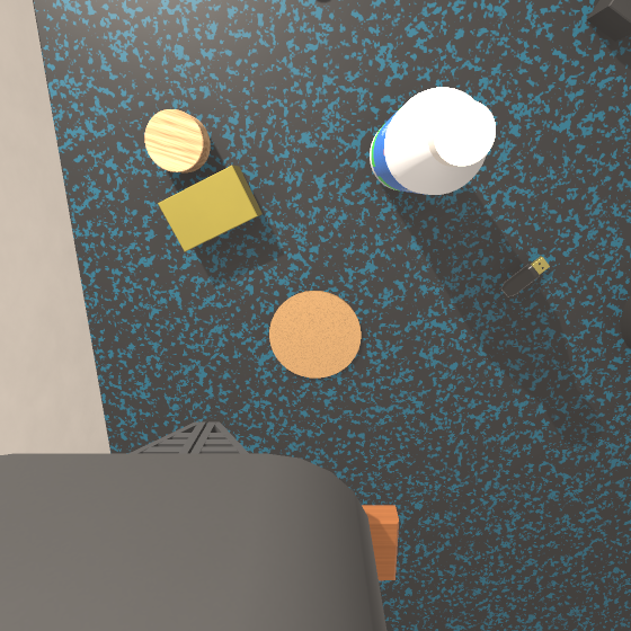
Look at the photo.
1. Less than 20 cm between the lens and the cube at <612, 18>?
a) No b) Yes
a)
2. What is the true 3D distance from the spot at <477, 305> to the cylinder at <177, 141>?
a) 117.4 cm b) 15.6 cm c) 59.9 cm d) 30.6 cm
d)
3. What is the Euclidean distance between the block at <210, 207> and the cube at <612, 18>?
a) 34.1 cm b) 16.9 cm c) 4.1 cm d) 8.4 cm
a)
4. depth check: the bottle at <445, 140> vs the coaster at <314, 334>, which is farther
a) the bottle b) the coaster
b)
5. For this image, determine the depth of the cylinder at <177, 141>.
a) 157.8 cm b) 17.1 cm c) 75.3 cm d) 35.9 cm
d)
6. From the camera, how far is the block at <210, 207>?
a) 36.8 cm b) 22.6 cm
a)
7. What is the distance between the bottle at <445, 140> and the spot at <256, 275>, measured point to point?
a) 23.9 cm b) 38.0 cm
a)
